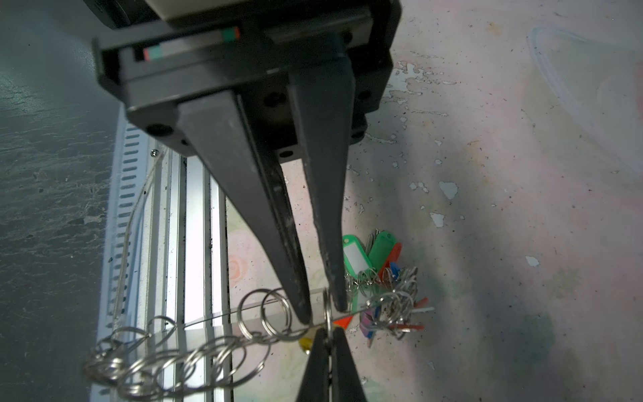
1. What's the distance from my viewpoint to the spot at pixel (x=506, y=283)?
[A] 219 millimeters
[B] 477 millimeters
A
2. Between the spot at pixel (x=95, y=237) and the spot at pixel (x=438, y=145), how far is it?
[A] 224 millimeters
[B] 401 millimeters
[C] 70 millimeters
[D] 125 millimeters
B
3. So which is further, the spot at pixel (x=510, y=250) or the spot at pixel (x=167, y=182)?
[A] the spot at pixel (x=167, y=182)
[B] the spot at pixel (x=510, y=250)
A
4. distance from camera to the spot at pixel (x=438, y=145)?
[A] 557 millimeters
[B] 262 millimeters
B
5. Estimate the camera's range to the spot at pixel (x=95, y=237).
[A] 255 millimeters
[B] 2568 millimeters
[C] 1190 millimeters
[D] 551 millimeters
A
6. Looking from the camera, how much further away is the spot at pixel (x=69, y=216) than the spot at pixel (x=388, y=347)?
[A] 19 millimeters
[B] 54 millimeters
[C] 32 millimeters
B
